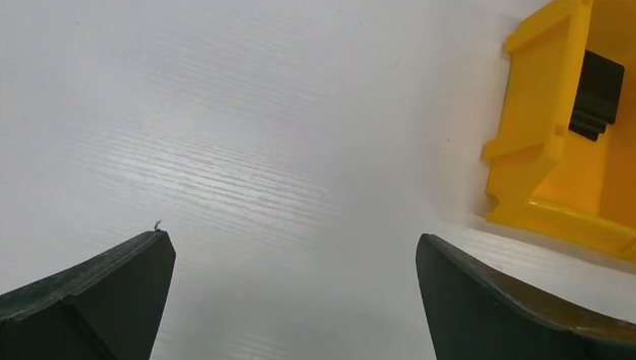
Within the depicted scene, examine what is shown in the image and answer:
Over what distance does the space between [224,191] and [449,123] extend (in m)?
0.17

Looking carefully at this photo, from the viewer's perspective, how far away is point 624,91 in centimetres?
37.2

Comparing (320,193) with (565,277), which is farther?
(565,277)

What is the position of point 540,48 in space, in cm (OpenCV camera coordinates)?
(15.7, -9.3, 31.5)

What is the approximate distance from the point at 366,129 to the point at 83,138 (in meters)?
0.19

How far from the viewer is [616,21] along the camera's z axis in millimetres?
327

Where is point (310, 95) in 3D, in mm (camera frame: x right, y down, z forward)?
(-5, -60, 314)

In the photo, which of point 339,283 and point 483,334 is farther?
point 339,283

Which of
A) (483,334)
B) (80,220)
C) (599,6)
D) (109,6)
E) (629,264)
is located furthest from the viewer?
(629,264)

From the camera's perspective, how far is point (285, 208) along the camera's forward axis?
11.78 inches

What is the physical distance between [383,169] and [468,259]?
0.20 meters

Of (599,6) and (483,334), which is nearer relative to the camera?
(483,334)

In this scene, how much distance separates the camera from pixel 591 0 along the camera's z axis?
286 mm

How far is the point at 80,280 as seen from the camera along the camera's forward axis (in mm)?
95

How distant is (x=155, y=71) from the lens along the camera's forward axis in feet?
0.96

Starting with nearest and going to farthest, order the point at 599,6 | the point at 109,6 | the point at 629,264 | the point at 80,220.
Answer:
the point at 80,220 → the point at 109,6 → the point at 599,6 → the point at 629,264

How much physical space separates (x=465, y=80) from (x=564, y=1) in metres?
0.08

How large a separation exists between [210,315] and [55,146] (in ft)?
0.48

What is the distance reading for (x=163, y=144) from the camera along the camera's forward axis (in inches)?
11.30

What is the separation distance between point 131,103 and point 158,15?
2.52 inches

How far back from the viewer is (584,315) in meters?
0.08

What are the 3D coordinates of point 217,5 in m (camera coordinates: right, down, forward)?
(-0.070, -0.122, 0.308)

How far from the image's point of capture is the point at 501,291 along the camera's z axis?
9.2 centimetres
